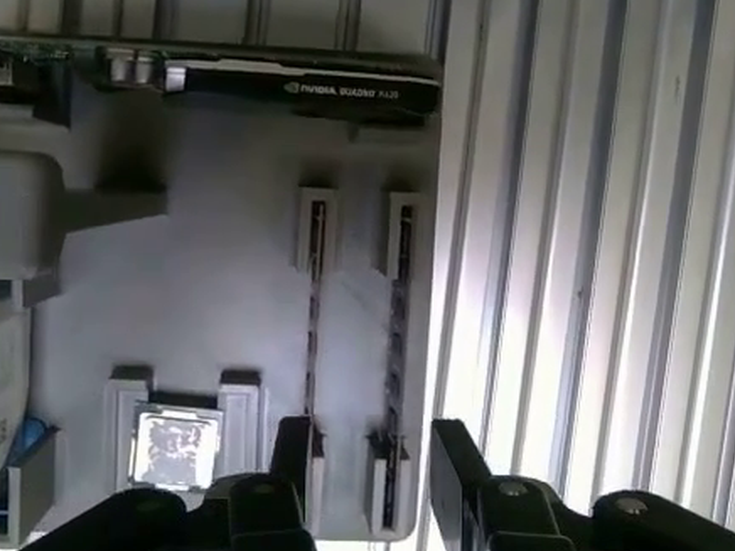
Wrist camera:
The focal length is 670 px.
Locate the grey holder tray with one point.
<191, 277>
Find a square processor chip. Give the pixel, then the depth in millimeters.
<172, 444>, 279 mm
